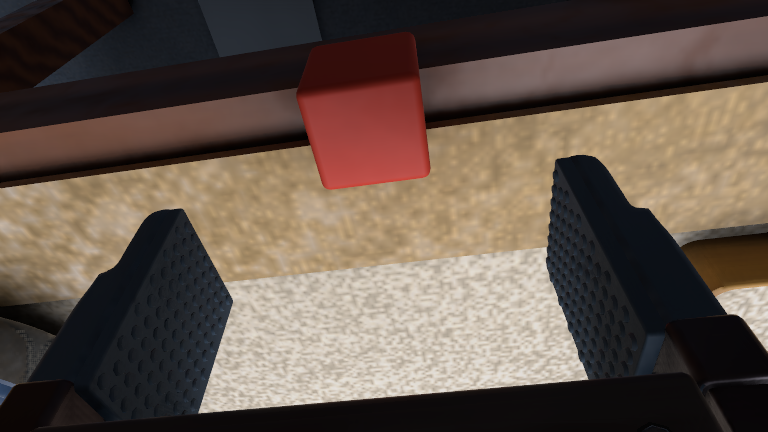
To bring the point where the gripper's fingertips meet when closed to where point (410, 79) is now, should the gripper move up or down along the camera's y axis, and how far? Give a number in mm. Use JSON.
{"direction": "up", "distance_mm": 46}

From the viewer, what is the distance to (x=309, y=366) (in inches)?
11.44

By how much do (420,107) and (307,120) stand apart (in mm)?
35

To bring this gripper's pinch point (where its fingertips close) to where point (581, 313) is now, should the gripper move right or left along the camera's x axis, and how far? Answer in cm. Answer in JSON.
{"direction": "right", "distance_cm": 4.7}

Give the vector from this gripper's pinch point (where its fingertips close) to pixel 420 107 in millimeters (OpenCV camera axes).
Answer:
(14, -39, 13)

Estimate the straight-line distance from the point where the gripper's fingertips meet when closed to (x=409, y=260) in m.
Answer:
0.098

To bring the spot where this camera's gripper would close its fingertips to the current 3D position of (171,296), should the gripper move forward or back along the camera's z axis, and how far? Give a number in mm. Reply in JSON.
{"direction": "back", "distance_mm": 18}

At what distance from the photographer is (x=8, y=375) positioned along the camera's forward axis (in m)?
0.216

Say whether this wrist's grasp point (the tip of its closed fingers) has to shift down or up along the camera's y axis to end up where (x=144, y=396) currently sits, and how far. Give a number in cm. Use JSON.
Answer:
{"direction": "down", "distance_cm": 3.2}

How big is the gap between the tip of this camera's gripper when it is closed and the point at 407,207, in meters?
0.077

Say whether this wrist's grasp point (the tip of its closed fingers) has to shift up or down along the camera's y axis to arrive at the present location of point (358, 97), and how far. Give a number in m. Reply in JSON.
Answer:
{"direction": "up", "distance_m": 0.041}

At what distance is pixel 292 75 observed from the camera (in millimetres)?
193

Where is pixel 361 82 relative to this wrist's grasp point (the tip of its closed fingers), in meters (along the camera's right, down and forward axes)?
(-0.004, -0.045, 0.009)

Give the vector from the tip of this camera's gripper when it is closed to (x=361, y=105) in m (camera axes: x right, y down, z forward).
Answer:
(-0.004, -0.039, 0.012)

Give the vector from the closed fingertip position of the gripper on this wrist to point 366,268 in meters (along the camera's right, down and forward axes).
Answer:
(-0.006, 0.020, 0.105)

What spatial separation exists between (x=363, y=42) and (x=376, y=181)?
49mm

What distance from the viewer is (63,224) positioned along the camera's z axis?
0.701ft

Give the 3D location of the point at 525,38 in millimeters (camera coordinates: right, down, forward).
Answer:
(55, -69, 184)

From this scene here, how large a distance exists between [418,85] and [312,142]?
3.8 centimetres

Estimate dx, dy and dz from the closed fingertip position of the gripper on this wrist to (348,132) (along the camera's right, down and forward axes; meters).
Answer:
(-0.008, -0.032, 0.018)
